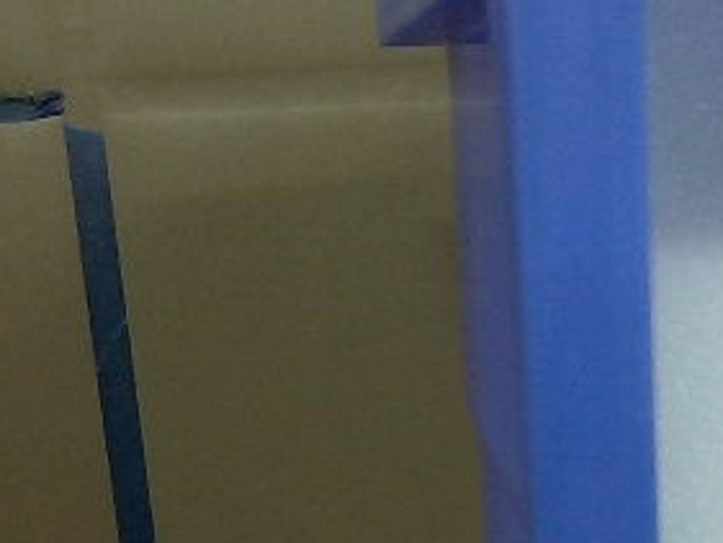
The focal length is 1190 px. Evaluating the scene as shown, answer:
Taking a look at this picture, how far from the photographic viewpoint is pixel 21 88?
0.330m

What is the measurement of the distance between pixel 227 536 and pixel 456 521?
0.213 ft

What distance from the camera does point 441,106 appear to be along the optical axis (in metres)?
0.321

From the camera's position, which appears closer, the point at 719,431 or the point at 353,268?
the point at 719,431

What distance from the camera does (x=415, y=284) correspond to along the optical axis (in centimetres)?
32.8

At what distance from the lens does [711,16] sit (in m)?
0.195

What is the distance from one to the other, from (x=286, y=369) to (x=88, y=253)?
6.1cm

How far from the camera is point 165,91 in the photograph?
32.7cm

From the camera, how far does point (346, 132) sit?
32.5cm

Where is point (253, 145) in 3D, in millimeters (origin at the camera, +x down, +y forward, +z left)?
(-33, 327, 28)

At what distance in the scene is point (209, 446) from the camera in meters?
0.338

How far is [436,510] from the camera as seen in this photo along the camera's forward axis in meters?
0.335

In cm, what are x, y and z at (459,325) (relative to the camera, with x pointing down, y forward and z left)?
(1.5, 32.9, -2.7)

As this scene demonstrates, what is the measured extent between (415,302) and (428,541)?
0.069 m

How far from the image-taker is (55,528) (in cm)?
34.5

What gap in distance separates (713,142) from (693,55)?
1.5cm

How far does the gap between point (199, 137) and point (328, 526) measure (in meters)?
0.113

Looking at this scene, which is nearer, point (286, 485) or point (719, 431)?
point (719, 431)

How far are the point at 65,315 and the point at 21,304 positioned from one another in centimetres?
1.2

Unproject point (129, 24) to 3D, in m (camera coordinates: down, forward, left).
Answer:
(-0.064, 0.326, 0.060)
